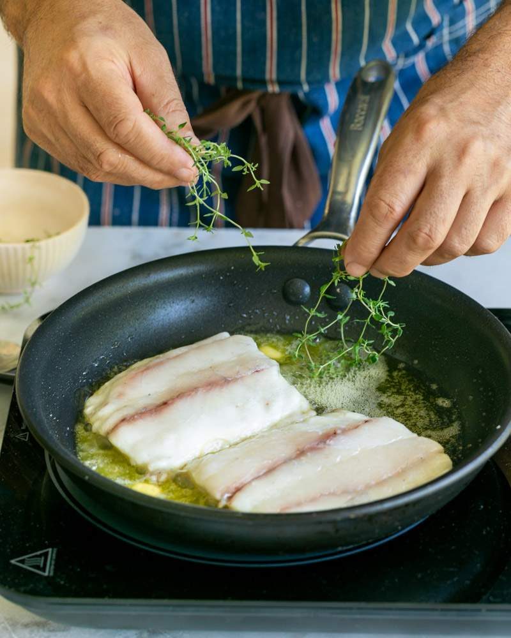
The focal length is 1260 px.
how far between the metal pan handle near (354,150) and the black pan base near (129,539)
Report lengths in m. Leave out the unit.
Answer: 0.333
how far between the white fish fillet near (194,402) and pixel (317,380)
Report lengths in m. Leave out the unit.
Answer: 0.087
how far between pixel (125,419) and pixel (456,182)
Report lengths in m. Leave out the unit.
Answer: 0.219
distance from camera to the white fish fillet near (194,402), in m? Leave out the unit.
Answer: 0.702
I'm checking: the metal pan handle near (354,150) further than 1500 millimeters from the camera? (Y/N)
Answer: N.
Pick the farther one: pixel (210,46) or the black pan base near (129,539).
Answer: pixel (210,46)
